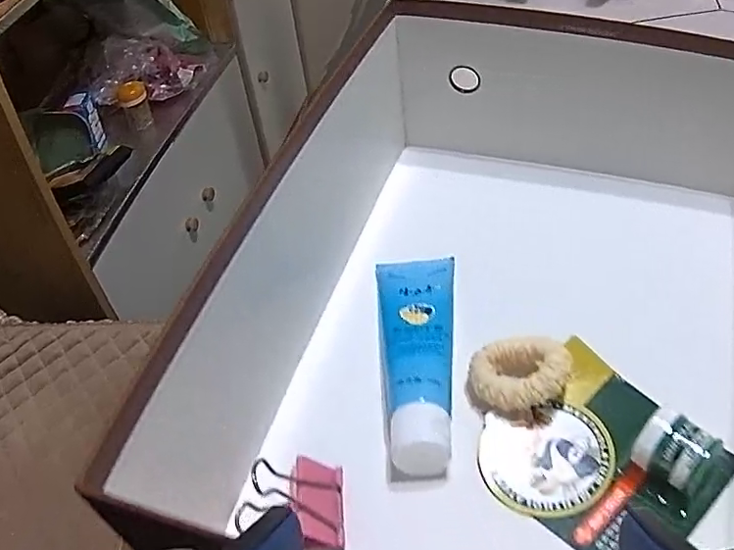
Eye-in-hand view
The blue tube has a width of 34 millimetres.
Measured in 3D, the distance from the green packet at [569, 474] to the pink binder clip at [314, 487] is 121 millimetres.
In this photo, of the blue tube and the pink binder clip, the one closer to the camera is the pink binder clip.
